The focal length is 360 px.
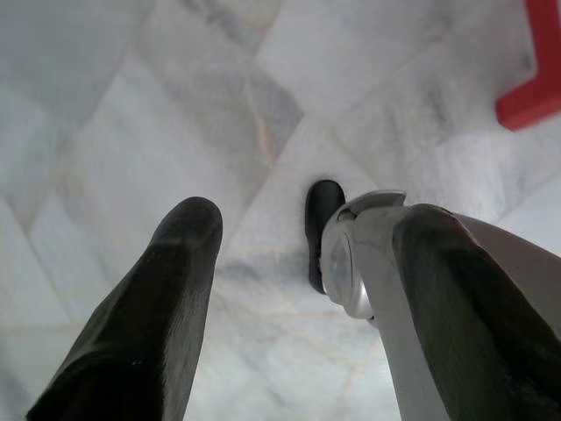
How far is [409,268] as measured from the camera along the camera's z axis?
0.296ft

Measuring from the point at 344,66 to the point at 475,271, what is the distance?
60.2 cm

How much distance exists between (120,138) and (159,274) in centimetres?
64.1

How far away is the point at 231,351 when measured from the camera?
2.135 ft

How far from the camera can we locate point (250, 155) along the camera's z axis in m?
0.622

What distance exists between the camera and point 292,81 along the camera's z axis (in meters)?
0.611

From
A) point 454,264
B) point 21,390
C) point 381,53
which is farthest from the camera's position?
point 21,390

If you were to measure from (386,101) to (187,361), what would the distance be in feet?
2.009

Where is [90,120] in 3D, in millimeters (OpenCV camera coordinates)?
(-346, -163, 630)

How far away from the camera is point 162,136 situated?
62.7 cm

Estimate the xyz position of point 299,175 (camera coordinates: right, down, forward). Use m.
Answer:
(0.028, -0.062, 0.621)

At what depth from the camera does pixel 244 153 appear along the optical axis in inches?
24.51

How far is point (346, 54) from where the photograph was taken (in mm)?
604

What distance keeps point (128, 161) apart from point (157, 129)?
79mm

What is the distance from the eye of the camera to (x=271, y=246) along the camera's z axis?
2.076 ft

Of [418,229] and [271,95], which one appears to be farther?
[271,95]

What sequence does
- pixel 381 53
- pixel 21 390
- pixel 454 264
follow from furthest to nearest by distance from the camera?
pixel 21 390 → pixel 381 53 → pixel 454 264

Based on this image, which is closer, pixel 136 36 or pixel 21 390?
pixel 136 36

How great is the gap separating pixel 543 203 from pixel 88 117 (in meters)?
0.820

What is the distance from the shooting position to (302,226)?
628mm

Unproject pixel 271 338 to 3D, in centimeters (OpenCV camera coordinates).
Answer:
(-2.2, 23.4, 64.6)

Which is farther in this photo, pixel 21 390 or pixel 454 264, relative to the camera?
pixel 21 390

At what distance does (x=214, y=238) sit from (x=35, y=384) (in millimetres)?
808
